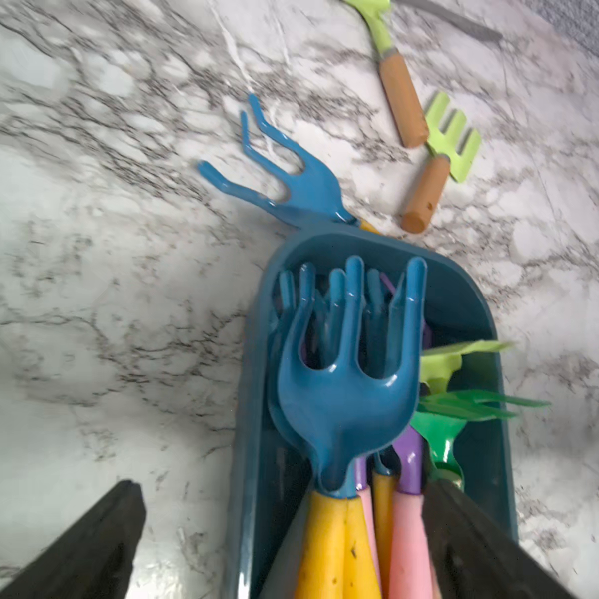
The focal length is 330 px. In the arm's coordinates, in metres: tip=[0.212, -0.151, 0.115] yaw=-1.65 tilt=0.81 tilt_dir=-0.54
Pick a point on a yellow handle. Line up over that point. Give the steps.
Yellow handle: pixel (325, 535)
Spot straight below the gripper: (197, 443)
Offset right in the picture ≈ 0.038 m
Offset up in the picture ≈ -0.026 m
Picture right, in the arm's axes = (cos(yaw), sin(yaw)) = (cos(-1.65), sin(-1.65)) = (-0.079, -0.997)
Picture up, in the arm's axes = (-sin(yaw), cos(yaw)) = (0.997, -0.079)
Move = offset right · picture right + offset up · picture up = 0.038 · (-0.079, -0.997) + (-0.026) · (0.997, -0.079) = (-0.029, -0.036) m
Goal = tip + move = (0.212, -0.151) + (-0.029, -0.036) = (0.183, -0.187) m
Length of the move = √((-0.029)² + (-0.036)²) = 0.046 m
Already lined up (within 0.02 m)? 0.046 ≥ 0.02, so no
